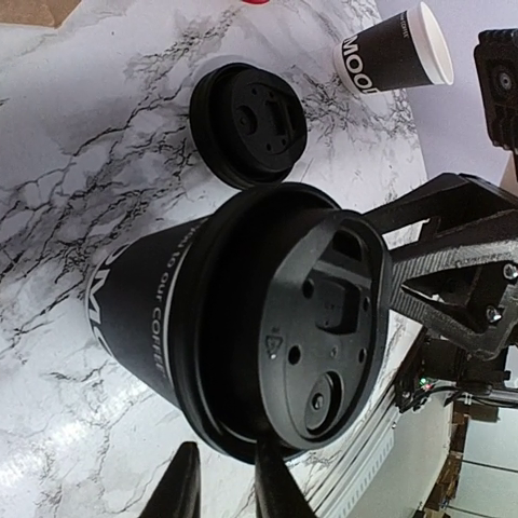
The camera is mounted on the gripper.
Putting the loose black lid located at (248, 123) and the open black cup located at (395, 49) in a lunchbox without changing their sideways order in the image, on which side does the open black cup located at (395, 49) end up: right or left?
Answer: Right.
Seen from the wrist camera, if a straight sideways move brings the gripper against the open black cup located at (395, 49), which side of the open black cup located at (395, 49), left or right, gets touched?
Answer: Left.
